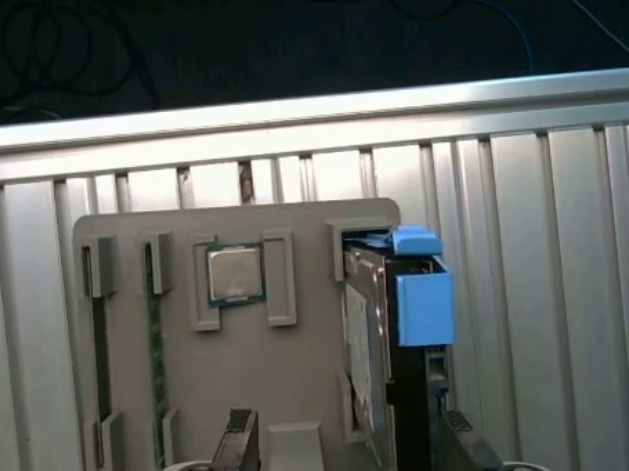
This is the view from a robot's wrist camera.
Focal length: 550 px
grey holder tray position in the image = [307, 357]
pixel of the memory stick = [154, 348]
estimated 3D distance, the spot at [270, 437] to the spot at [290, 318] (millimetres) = 77
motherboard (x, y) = not in the image
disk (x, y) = [375, 348]
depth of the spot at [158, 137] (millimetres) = 356
